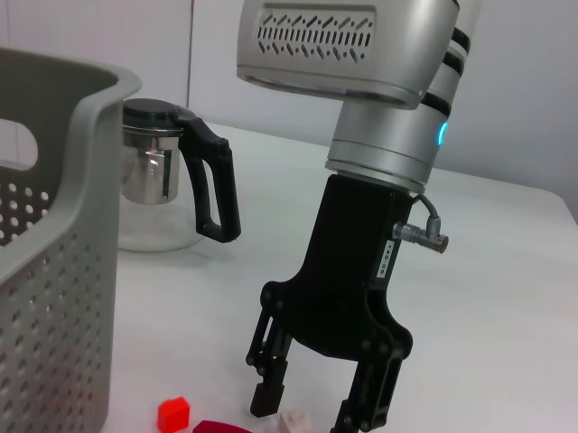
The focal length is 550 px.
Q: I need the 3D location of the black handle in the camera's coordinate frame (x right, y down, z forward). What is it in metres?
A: (-0.070, -0.064, 0.461)
